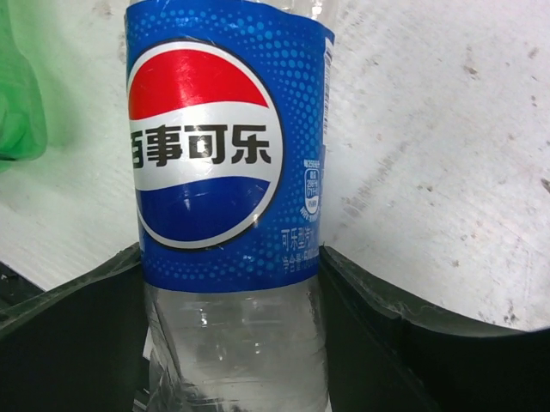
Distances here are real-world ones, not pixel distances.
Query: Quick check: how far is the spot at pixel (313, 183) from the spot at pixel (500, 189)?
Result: 87 millimeters.
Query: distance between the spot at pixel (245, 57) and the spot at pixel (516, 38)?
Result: 110 millimeters.
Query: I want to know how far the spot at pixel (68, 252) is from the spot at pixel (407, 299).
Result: 135 millimeters.
